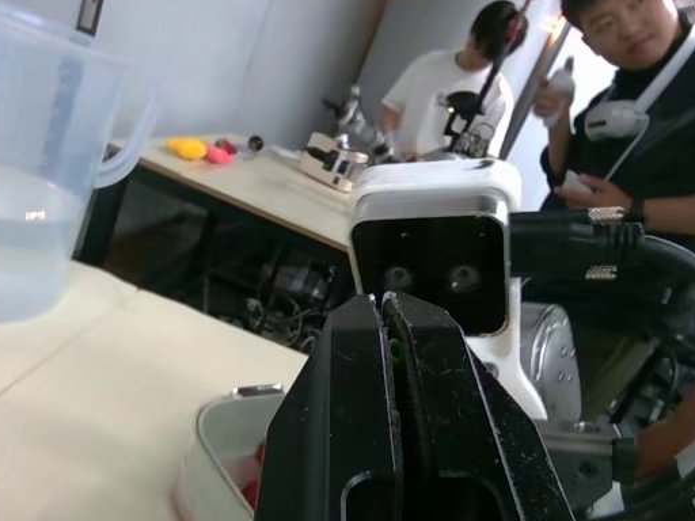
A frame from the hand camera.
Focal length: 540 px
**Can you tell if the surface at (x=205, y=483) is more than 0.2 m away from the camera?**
yes

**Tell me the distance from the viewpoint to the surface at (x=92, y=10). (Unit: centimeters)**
approximately 96.0 cm

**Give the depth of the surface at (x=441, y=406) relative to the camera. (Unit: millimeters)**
approximately 64 mm

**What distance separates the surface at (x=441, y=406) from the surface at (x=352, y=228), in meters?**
approximately 0.090 m

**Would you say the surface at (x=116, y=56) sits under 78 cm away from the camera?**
yes

